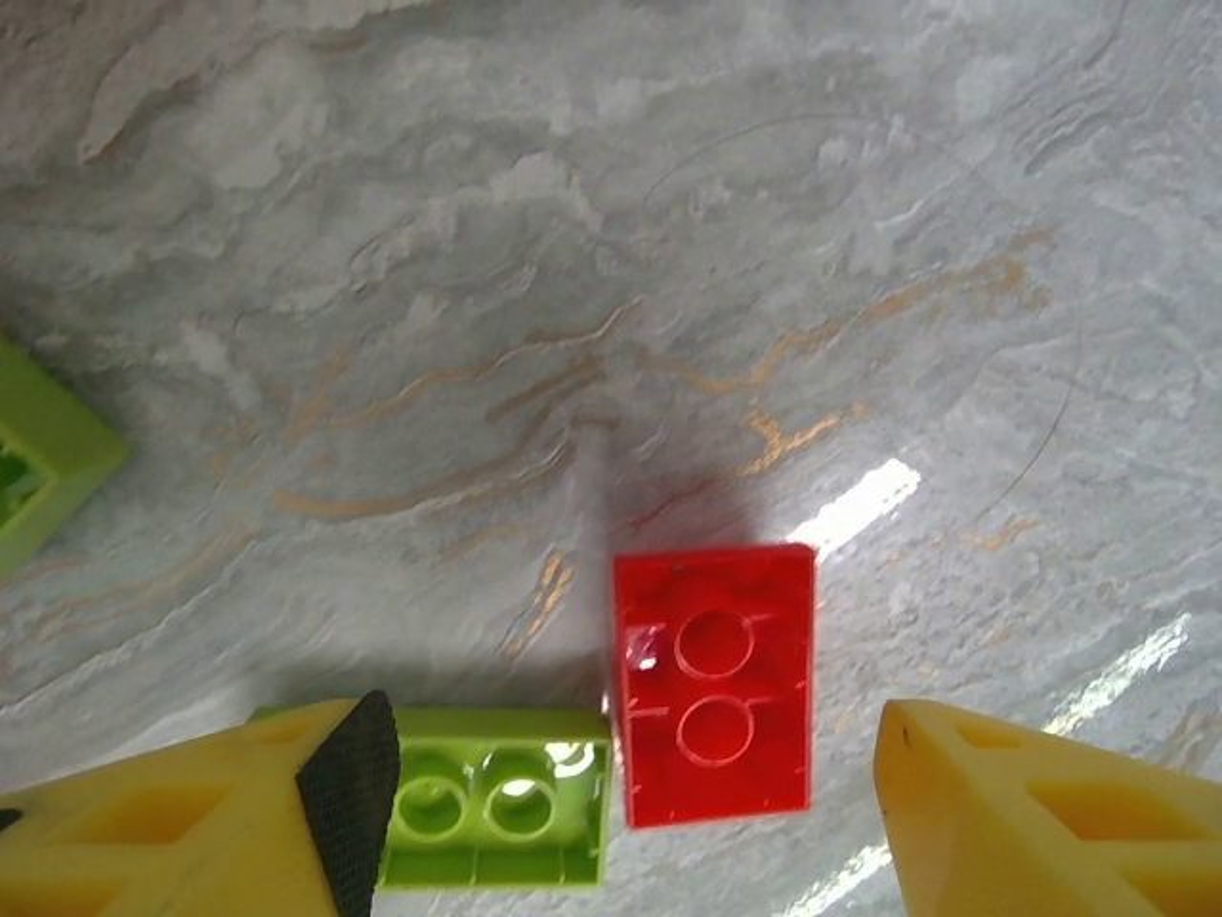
### What's the 3D distance the red lego located at (713, 684) to the green lego located at (491, 797), in inches? Round it.
approx 2 inches

### What's the range from the camera to the green lego located at (491, 797), in inches? Round it.
About 5 inches from the camera.

### Does the red lego located at (713, 684) measure less than 2 inches from side to side?
Yep

